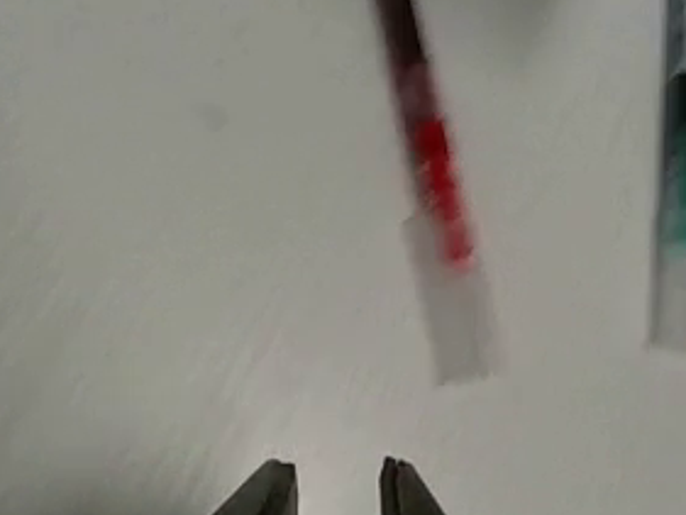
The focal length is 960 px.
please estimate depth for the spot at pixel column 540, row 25 27.9 centimeters.
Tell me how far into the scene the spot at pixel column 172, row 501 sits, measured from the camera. 20.4 centimeters.
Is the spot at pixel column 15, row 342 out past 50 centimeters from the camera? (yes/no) No.
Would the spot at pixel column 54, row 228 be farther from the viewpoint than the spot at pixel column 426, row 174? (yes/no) No.
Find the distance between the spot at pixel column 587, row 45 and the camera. 28.2 centimeters.
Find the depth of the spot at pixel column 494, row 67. 26.9 centimeters.
